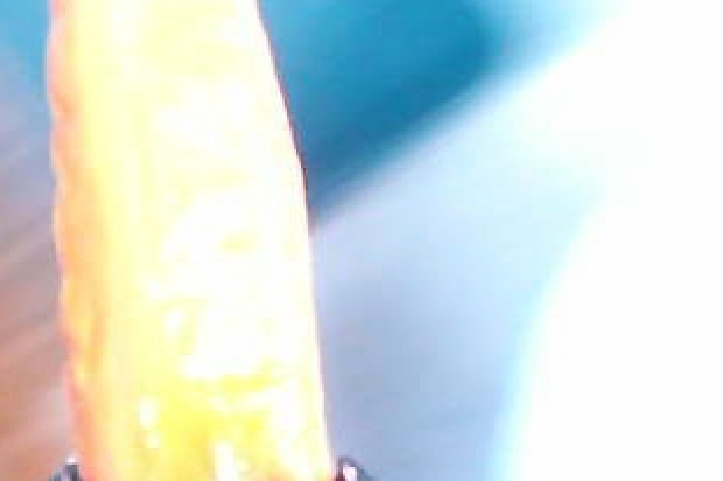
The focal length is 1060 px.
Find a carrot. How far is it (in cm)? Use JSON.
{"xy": [185, 302], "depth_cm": 11.0}
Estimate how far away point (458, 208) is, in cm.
38.5
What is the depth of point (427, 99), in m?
0.396
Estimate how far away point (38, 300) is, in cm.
30.8
